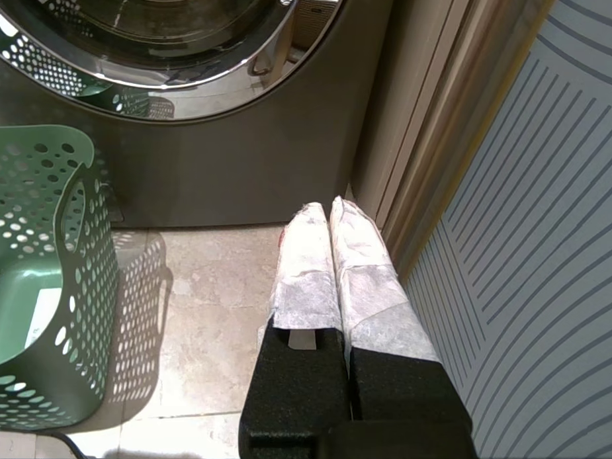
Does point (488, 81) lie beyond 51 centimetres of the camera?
no

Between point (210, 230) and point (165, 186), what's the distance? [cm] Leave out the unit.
18.0

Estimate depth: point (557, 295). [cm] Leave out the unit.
27.9

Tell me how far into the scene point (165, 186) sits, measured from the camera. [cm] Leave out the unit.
77.2

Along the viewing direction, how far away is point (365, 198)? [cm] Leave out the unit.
89.4

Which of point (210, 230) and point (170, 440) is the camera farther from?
point (210, 230)

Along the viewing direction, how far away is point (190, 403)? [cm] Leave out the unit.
69.7

